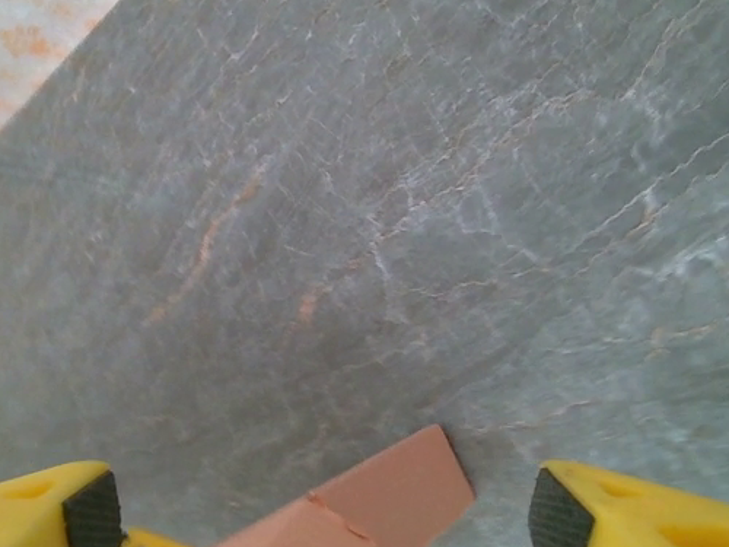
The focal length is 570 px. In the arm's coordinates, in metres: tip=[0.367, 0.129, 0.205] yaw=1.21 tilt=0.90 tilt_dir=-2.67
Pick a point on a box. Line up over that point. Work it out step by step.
Box: pixel (359, 525)
Where the gripper would land: (640, 394)
Gap right in the image ≈ -0.077 m
Gap up in the image ≈ -0.048 m
Image right, in the arm's axes = (cos(yaw), sin(yaw)) = (cos(1.21), sin(1.21)) = (0.353, 0.936)
Image up, in the arm's axes = (-sin(yaw), cos(yaw)) = (-0.936, 0.353)
Move = gap right * image right + gap up * image up = -0.077 * (0.353, 0.936) + (-0.048) * (-0.936, 0.353) = (0.018, -0.089) m
Target = tip + move = (0.367, 0.129) + (0.018, -0.089) = (0.385, 0.040) m
Distance to move = sqrt(0.018^2 + (-0.089)^2) = 0.091 m
Lined up before the move (within 0.02 m)? 0.091 >= 0.02, so no
